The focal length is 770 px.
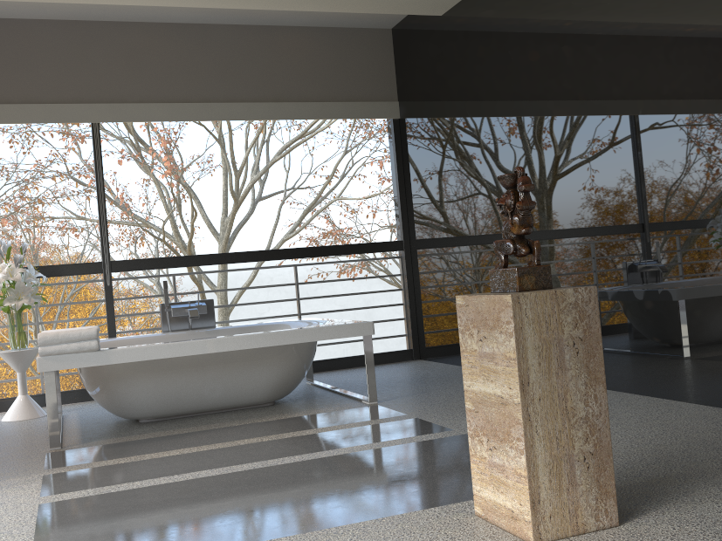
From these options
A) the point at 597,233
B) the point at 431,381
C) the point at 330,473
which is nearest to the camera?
the point at 330,473

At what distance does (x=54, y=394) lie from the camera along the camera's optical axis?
4.12 m

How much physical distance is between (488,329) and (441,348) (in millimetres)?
4312

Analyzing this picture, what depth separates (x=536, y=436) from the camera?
2.18 meters

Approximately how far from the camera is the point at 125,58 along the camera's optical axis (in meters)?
6.15

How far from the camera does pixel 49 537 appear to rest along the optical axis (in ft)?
8.42

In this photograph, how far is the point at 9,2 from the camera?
5536 mm

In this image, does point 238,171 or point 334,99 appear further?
point 238,171

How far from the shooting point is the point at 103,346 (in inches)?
207

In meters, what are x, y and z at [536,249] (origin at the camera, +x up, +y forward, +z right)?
(0.06, 2.34, 0.53)

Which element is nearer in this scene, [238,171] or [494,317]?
[494,317]

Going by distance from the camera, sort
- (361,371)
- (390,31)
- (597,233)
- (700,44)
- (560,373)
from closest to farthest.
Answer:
(560,373), (700,44), (597,233), (361,371), (390,31)

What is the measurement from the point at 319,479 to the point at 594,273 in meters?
2.34

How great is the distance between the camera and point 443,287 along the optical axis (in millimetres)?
6439

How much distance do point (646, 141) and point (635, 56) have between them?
464mm

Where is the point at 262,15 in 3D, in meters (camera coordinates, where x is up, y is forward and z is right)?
(2.10, 6.32, -0.81)

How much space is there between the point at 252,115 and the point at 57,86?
61.4 inches

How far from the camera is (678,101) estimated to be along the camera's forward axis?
3.91 metres

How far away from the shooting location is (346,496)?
279cm

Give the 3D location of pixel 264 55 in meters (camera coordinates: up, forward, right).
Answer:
(1.84, 6.56, -0.82)

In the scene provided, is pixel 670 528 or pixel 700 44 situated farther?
pixel 700 44

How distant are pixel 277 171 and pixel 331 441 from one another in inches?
203

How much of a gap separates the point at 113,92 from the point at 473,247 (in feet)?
10.1
